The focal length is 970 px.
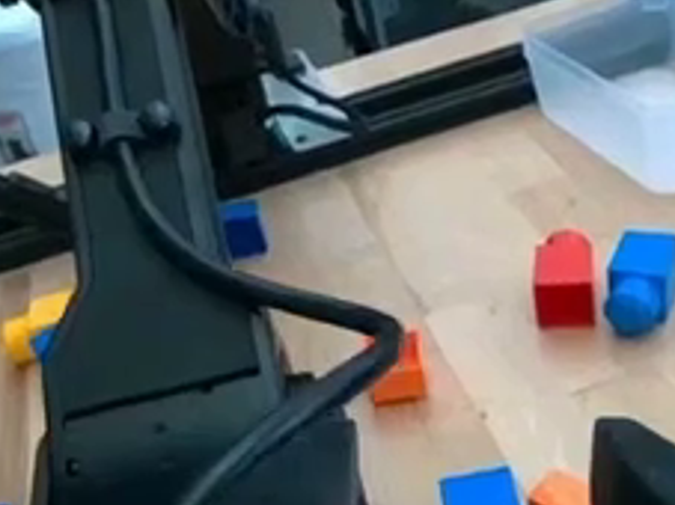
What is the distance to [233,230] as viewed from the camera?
64.5 centimetres

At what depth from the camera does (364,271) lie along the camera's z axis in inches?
24.12

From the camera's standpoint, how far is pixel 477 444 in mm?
469

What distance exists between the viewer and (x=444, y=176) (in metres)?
0.690

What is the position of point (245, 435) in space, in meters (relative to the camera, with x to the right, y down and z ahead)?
(-0.023, 0.046, 0.243)

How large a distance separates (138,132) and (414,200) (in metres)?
0.394

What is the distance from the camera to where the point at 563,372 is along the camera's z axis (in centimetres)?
49.6

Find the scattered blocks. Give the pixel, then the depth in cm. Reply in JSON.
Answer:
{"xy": [617, 283], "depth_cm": 50.4}

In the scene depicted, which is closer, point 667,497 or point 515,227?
point 667,497

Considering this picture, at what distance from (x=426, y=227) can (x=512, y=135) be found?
128mm

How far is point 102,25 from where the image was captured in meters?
0.310

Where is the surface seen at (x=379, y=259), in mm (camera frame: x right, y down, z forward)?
(27, 5, 619)

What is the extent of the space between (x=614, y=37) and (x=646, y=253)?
0.275 meters

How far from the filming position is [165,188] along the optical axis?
0.288m

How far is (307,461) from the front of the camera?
91mm

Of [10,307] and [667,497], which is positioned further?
[10,307]

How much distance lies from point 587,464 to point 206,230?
9.69 inches

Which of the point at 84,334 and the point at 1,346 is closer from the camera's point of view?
the point at 84,334
